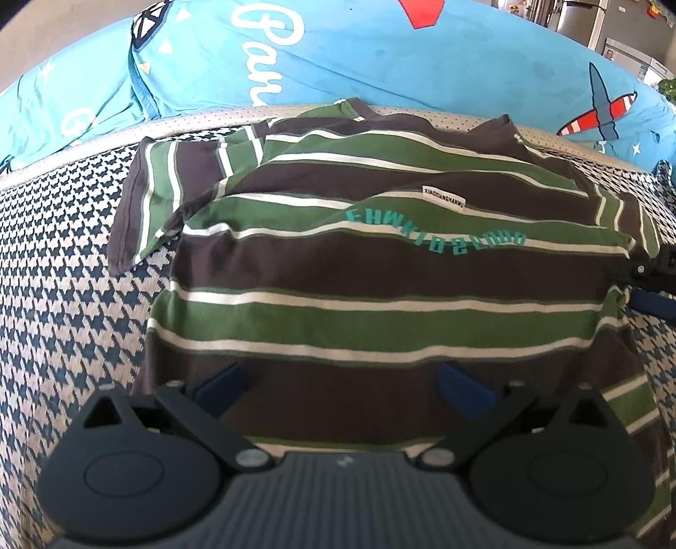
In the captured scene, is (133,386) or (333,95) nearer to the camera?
(133,386)

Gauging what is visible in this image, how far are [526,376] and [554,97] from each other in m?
0.38

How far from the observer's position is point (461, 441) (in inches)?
2.59

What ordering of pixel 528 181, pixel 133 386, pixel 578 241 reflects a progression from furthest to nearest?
pixel 528 181 → pixel 578 241 → pixel 133 386

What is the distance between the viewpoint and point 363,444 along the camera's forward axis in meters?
0.14

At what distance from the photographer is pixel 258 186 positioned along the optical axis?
22.3 cm

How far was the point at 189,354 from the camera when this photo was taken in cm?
15.9

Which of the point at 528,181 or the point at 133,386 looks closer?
the point at 133,386

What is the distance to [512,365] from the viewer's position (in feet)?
0.54

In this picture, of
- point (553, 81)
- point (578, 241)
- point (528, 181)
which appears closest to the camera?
point (578, 241)

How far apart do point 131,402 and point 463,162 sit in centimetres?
29.3

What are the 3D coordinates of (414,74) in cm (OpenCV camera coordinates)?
(8.0, -25.0, 29.4)

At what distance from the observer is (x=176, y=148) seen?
0.24 meters

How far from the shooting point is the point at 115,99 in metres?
0.27

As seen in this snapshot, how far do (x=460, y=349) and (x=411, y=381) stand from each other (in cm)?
3.7

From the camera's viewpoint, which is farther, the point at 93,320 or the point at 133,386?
the point at 93,320

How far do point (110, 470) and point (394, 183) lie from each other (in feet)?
0.79

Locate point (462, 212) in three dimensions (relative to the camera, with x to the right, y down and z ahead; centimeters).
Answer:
(9.0, -6.0, 22.5)

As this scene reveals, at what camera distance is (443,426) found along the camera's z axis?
0.14 m

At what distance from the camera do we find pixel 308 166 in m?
0.23

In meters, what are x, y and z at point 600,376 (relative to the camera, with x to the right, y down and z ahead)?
(0.172, 0.057, 0.154)

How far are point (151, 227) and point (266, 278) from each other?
0.12 meters

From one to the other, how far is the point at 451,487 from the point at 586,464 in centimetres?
3.3
